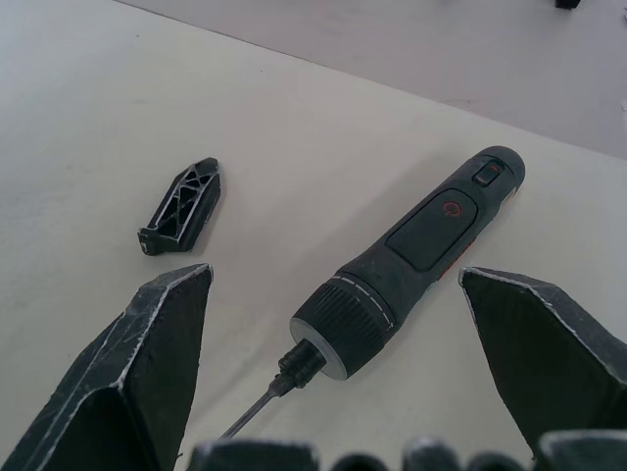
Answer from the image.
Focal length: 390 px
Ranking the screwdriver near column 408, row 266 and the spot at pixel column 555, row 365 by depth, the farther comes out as the screwdriver near column 408, row 266.
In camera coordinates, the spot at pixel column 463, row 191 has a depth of 21 centimeters.
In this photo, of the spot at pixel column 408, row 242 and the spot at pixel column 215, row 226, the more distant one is the spot at pixel column 215, row 226.
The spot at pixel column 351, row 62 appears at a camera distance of 34 centimeters.
